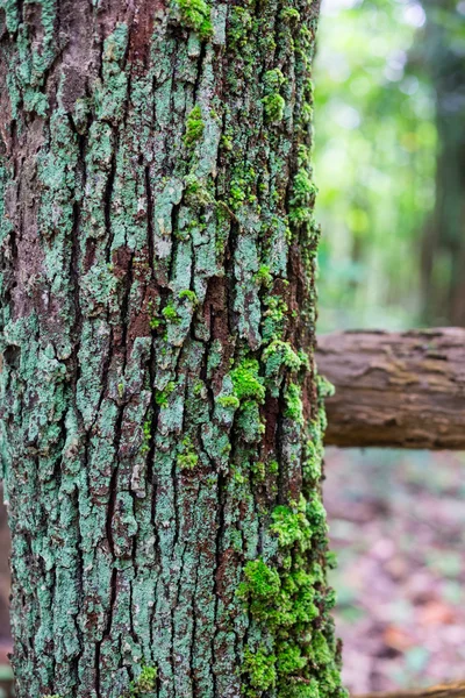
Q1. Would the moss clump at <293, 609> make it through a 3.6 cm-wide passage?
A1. No.

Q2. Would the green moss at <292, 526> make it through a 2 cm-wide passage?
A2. No.

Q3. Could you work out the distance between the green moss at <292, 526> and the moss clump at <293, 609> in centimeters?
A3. 8.0 cm.

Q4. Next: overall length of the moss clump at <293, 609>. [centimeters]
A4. 17.5 cm.

